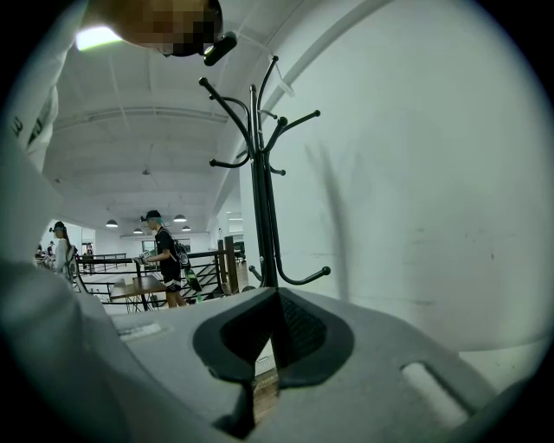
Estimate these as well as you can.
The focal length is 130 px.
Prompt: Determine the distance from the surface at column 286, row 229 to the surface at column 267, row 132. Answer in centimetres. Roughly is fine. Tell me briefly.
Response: Estimated: 81 cm.

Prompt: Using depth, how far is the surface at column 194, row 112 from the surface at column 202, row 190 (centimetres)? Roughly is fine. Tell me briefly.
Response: Straight line: 316 cm.

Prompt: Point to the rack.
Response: column 260, row 216

